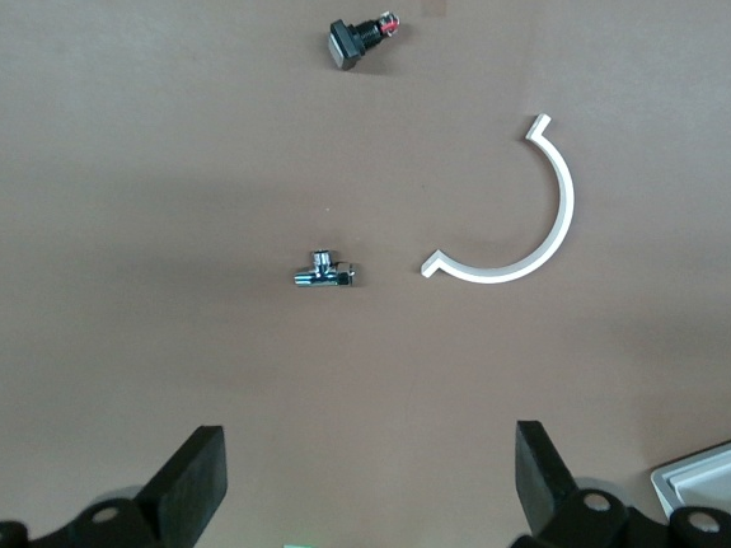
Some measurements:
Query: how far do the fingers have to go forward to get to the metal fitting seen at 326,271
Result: 34.2 cm.
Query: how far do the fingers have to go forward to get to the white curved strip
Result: 33.5 cm.
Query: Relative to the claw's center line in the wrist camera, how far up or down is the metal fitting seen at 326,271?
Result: 0.9 cm up.
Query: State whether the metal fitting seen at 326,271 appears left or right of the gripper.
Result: Left.
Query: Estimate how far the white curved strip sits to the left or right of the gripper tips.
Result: 4.5 cm to the right.
